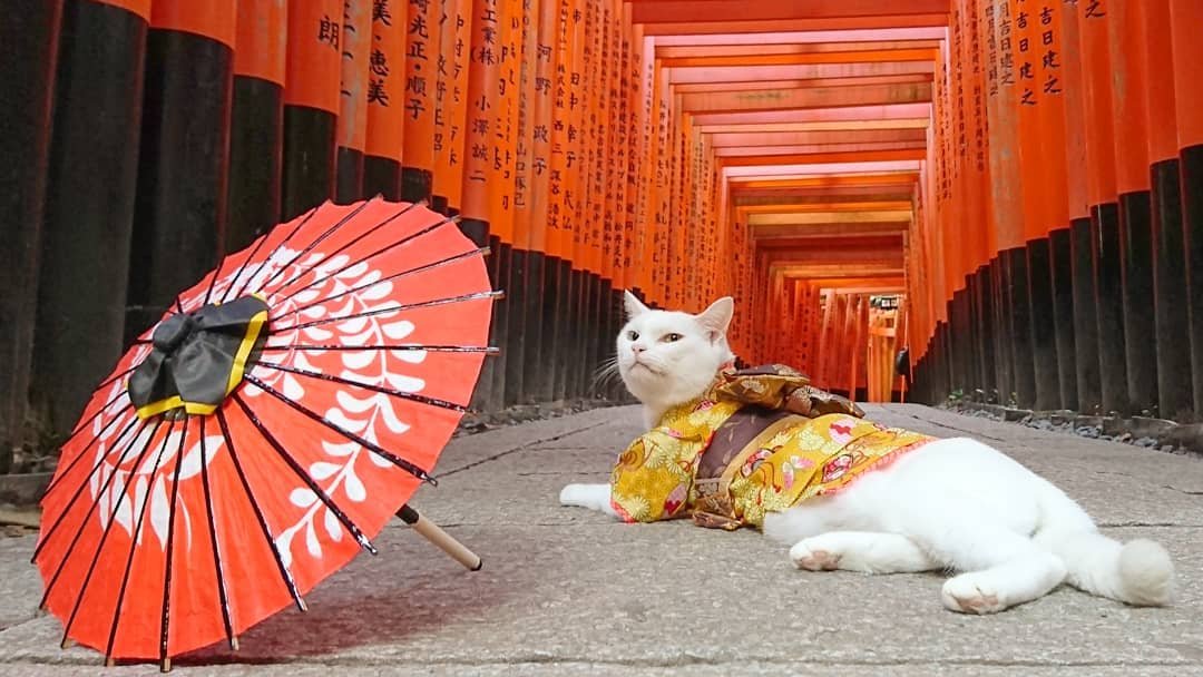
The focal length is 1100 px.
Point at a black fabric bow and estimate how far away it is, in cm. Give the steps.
Location: (197, 357)
Endpoints: (137, 408), (264, 302)
Span in pixels = sqrt((264 - 137)**2 + (408 - 302)**2) = 165 px
True span ~ 11.5 cm
Distance = focal length * true span / span in pixels = 1100 * 11.5 / 165 = 76.7 cm
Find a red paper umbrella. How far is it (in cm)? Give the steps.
Location: (265, 431)
Endpoints: (66, 640), (460, 232)
Span in pixels = sqrt((460 - 66)**2 + (640 - 232)**2) = 567 px
True span ~ 39.5 cm
Distance = focal length * true span / span in pixels = 1100 * 39.5 / 567 = 76.6 cm
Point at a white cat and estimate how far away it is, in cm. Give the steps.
Location: (901, 499)
Endpoints: (622, 374), (1166, 600)
Span in pixels = sqrt((1166 - 622)**2 + (600 - 374)**2) = 589 px
True span ~ 52.4 cm
Distance = focal length * true span / span in pixels = 1100 * 52.4 / 589 = 97.9 cm
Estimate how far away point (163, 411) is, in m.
0.77
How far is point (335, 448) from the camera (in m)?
0.75
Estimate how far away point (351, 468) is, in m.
0.75
